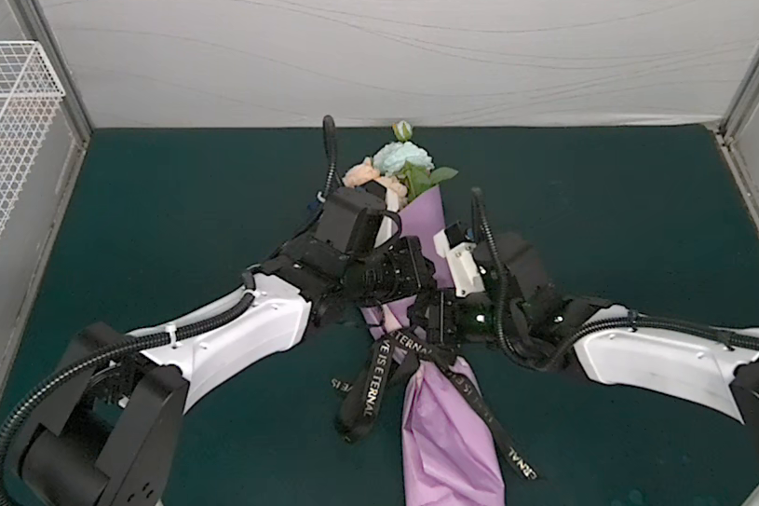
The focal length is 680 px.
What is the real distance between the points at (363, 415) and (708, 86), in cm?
84.2
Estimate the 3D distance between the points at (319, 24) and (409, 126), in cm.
22.5
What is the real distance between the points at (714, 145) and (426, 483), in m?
0.82
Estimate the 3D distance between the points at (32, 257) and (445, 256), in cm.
70.3
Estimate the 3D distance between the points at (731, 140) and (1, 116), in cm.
120.0
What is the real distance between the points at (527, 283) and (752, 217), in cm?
64.8
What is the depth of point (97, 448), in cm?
47.3
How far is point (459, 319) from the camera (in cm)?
80.2
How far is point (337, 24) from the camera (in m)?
1.10
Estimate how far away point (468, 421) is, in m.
0.86
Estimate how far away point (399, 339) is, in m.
0.89
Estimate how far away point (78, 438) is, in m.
0.48
